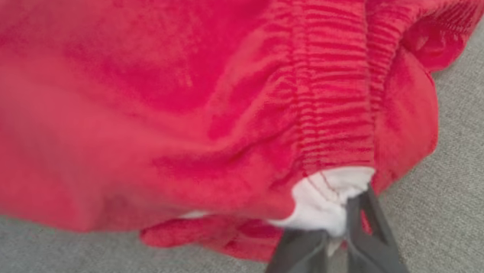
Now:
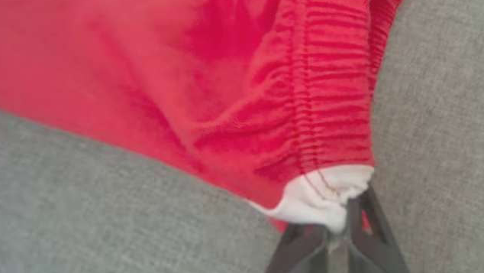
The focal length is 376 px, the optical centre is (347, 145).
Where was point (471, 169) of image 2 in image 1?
out of view
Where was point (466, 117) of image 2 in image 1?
out of view
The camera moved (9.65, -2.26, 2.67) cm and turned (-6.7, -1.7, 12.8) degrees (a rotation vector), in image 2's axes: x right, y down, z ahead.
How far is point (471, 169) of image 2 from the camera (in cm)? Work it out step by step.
In image 1: out of view, so can't triangulate
Depth ≈ 11.4 cm
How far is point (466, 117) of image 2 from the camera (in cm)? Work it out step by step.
In image 1: out of view, so can't triangulate
Depth ≈ 12.0 cm
